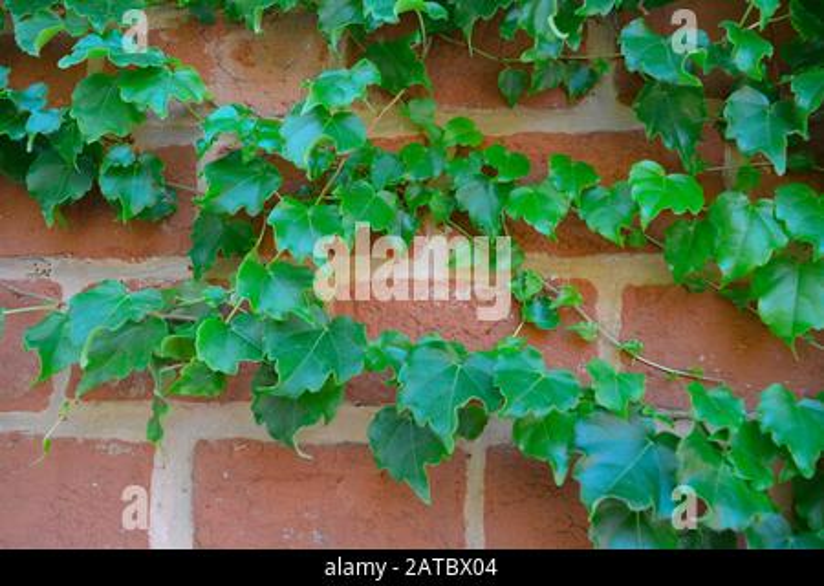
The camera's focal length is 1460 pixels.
I'd like the real length of the red brick seen at (317, 500), please. I need it in millimeters.
214 millimeters
I'd like the real length of the green ivy leaf seen at (112, 52), please. I need it in millimeters.
81 millimeters
Report the depth value at the red brick seen at (317, 500). I need it in millimeters.
1163 millimeters
How much jaw opening does the young light green leaf seen at (444, 387) require? I need it in millimeters.
81 millimeters
distance camera the green ivy leaf seen at (112, 52)
I need it in millimeters.
1159 millimeters
Quick one: depth of the young light green leaf seen at (444, 387)? I need it in millimeters.
1081 millimeters
Please report the distance between the lens and the thin stem seen at (632, 354). I need it in millimeters.
1155 millimeters
